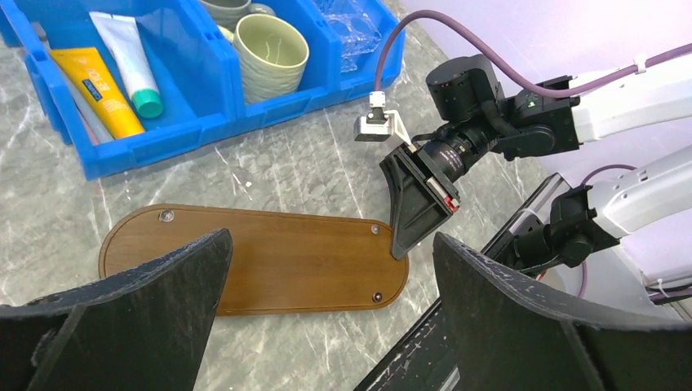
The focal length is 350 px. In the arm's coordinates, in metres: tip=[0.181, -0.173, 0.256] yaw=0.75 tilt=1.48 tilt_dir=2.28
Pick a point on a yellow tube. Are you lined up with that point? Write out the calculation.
Yellow tube: pixel (80, 61)
Spot straight below the gripper: (227, 343)
Error right in the image ≈ -0.217 m
Error up in the image ≈ 0.266 m
Image right, in the arm's axes = (cos(yaw), sin(yaw)) = (cos(0.75), sin(0.75)) = (0.732, 0.682)
Image up, in the arm's axes = (-sin(yaw), cos(yaw)) = (-0.682, 0.732)
Move = error right · image right + error up · image up = -0.217 · (0.732, 0.682) + 0.266 · (-0.682, 0.732) = (-0.340, 0.047) m
New position = tip + move = (0.181, -0.173) + (-0.340, 0.047) = (-0.159, -0.126) m
Distance to move = √((-0.340)² + 0.047²) = 0.343 m
Lined up (within 0.02 m)? 0.343 ≥ 0.02, so no
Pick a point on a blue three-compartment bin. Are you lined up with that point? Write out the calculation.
Blue three-compartment bin: pixel (207, 116)
Spot straight below the gripper: (227, 343)
Error right in the image ≈ -0.073 m
Error up in the image ≈ 0.213 m
Image right, in the arm's axes = (cos(yaw), sin(yaw)) = (cos(0.75), sin(0.75)) = (0.732, 0.682)
Image up, in the arm's axes = (-sin(yaw), cos(yaw)) = (-0.682, 0.732)
Move = error right · image right + error up · image up = -0.073 · (0.732, 0.682) + 0.213 · (-0.682, 0.732) = (-0.199, 0.106) m
New position = tip + move = (0.181, -0.173) + (-0.199, 0.106) = (-0.018, -0.067) m
Distance to move = √((-0.199)² + 0.106²) = 0.225 m
Lined up (within 0.02 m)? 0.225 ≥ 0.02, so no
